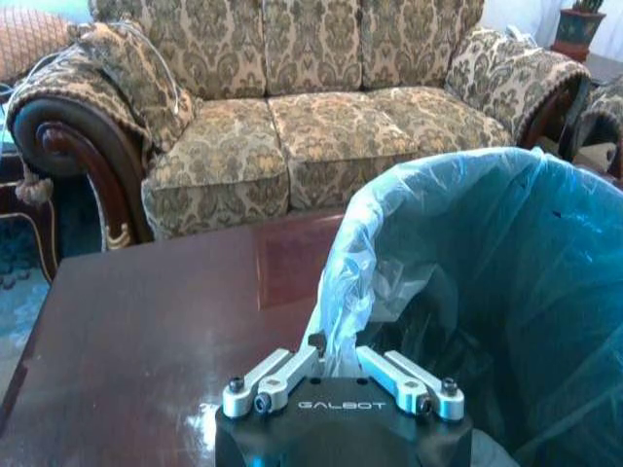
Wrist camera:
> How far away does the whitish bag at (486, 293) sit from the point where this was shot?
289 millimetres
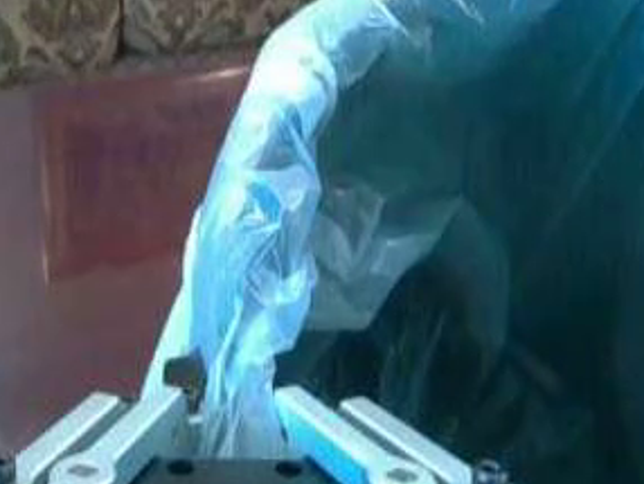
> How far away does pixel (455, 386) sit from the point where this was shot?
337 millimetres
